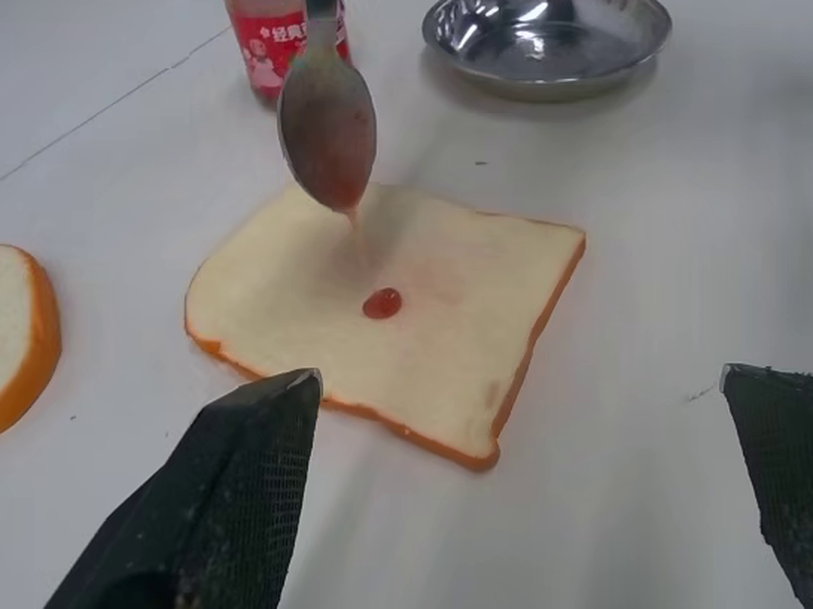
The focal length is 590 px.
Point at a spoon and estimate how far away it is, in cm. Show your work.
Location: (329, 115)
Edge pixels: (280, 92), (370, 92)
Span in the image = 370 - 280 = 90 px
True span ≈ 2.7 cm
Distance = focal length × true span / span in the image = 590 × 2.7 / 90 = 17.7 cm
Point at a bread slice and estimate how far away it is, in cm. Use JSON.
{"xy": [395, 316], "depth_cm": 22.7}
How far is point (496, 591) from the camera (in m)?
0.166
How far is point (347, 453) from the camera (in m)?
0.195
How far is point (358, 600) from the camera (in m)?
0.166
